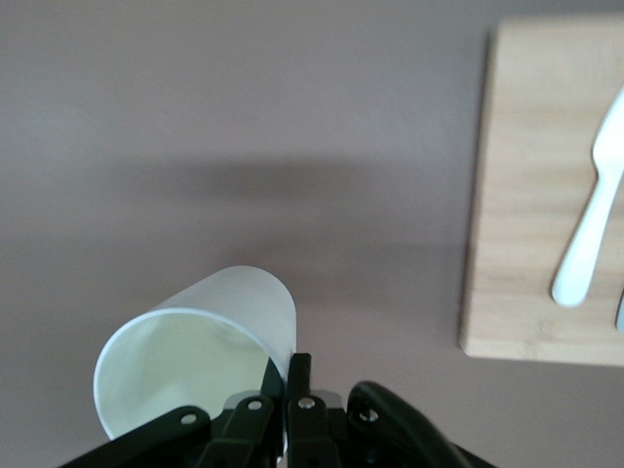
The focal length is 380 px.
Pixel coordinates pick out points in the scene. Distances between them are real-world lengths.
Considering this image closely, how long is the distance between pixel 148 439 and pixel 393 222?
0.224 meters

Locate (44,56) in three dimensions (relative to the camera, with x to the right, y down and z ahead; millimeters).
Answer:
(-206, -137, 285)

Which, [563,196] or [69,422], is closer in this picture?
[563,196]

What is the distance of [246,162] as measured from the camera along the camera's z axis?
0.289 meters

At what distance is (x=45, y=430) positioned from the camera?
0.363 metres

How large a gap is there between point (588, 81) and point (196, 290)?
27.1 cm

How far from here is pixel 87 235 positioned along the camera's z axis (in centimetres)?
31.4

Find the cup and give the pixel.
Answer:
[214, 321]

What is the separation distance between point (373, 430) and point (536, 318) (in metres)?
0.230

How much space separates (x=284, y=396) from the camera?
12.8 centimetres

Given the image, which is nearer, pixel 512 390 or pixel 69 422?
pixel 512 390

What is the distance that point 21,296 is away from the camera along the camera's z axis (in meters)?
0.333

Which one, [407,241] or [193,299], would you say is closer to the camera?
[193,299]

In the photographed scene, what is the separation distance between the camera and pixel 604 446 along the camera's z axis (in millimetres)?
310

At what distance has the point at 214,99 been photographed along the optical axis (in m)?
0.281

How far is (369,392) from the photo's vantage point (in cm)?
11.5

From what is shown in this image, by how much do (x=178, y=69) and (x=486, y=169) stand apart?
23.3cm

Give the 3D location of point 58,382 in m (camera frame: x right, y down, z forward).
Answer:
(-0.239, 0.138, 0.349)
